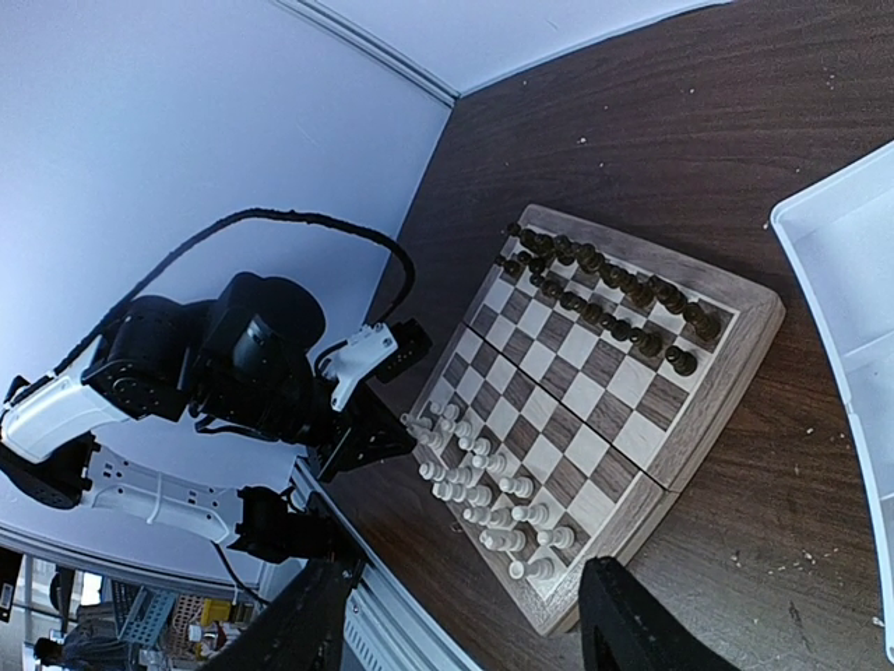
the pawn at <685, 362> left/right of gripper: right
fingers to the white tray at <833, 227> forward along the approach axis: 18.8 centimetres
tool tip to the board at <594, 420>: 25.9 centimetres
alignment offset from the gripper's centerline to the white tray at <833, 227>: right 25.2 centimetres, up 5.4 centimetres
the pawn at <685, 362> along-axis offset from the gripper tips: 18.4 centimetres
